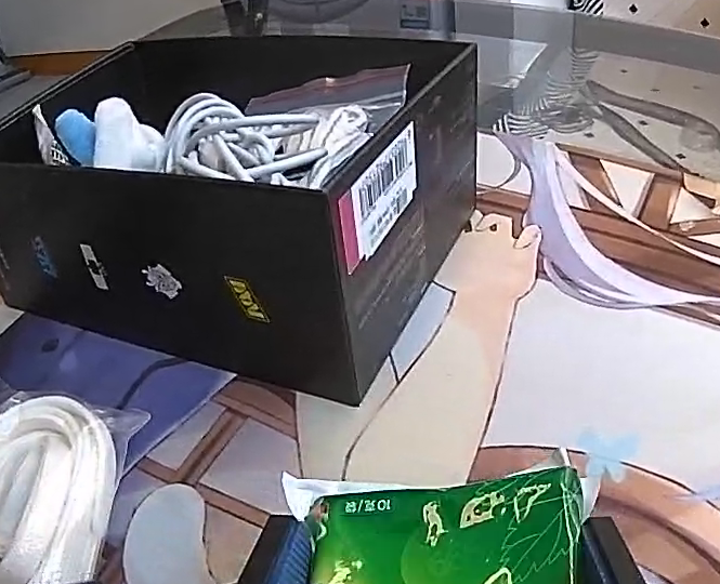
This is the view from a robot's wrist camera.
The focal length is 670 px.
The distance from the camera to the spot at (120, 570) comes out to 16.2cm.
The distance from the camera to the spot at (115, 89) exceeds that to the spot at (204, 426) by 9.1cm.
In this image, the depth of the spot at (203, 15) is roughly 65.4cm.
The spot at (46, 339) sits 24.6cm from the camera.
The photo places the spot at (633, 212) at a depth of 26.8cm.
